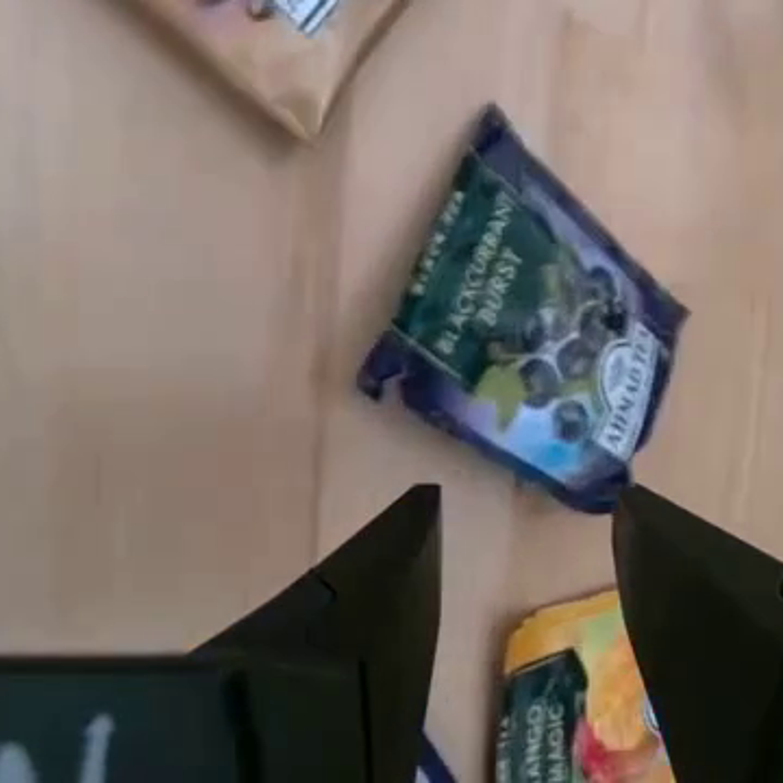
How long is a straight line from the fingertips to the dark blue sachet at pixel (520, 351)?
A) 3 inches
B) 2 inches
B) 2 inches
